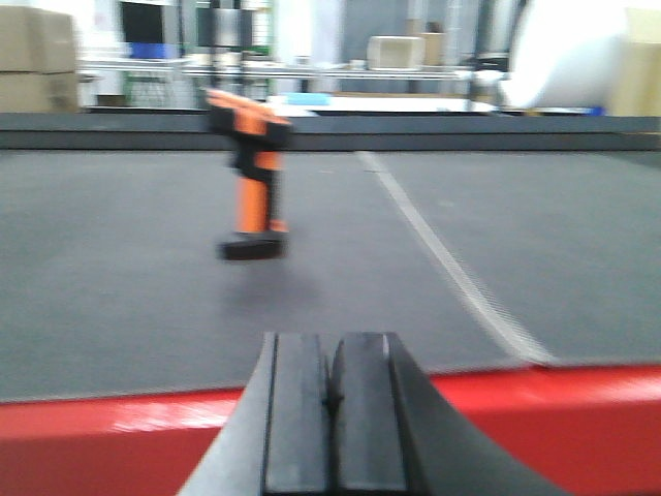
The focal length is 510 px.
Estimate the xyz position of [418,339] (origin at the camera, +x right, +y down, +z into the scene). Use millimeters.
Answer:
(75, 88, 422)

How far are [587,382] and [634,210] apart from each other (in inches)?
21.52

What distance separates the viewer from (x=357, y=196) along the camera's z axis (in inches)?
34.31

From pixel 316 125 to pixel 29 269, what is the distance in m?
0.884

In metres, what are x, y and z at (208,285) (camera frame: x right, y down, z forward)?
(-0.119, 0.053, 0.514)

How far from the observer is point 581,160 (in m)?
1.203

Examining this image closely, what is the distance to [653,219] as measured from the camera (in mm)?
768

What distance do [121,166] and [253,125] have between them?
704 millimetres

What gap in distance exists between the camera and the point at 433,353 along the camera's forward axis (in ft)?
1.313

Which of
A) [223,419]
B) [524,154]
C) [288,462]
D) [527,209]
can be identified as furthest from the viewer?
[524,154]

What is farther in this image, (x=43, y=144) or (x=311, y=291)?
(x=43, y=144)

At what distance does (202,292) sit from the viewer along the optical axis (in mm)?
498

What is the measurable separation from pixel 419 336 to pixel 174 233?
367 millimetres

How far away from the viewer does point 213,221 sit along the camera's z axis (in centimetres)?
71.5

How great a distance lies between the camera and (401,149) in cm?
135.5

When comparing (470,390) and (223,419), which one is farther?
(470,390)

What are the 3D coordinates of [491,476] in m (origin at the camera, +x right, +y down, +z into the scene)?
(0.022, 0.033, 0.070)

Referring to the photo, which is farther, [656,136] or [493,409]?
[656,136]

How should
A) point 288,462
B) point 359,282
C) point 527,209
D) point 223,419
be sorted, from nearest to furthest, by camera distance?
point 288,462 → point 223,419 → point 359,282 → point 527,209

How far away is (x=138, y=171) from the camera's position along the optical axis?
106.9 centimetres

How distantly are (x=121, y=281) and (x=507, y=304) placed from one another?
38.3 cm

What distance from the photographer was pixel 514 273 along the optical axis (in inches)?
22.11

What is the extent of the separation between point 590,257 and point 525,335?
0.240 metres
